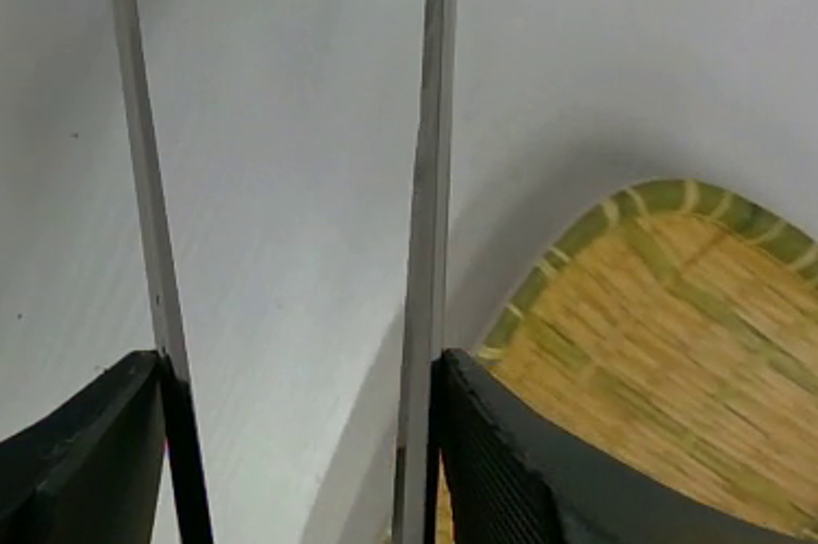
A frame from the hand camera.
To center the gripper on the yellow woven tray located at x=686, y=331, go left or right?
Right.
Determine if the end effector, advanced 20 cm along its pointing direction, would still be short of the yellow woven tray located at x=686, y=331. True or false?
False.
